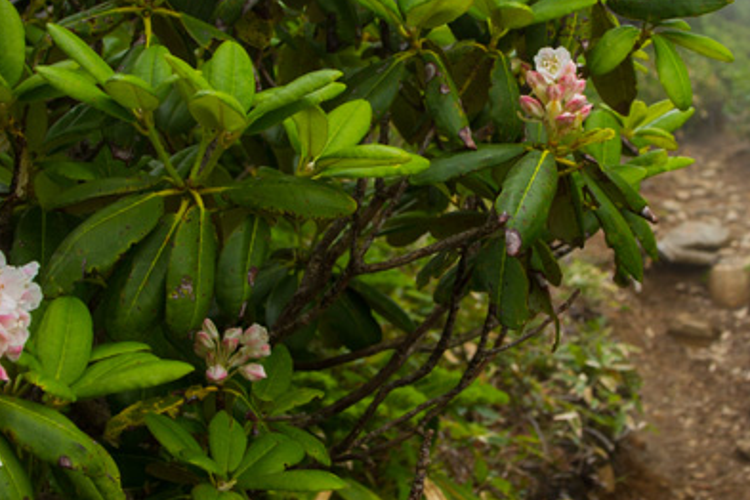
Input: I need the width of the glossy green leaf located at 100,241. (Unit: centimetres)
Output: It measures about 3.8 centimetres.
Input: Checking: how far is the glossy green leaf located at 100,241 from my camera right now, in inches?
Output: It's 31.6 inches away.
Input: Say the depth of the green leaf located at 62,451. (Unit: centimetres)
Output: Roughly 70.6 centimetres from the viewpoint.
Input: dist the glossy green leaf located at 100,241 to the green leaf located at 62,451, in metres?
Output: I'd say 0.163 metres.
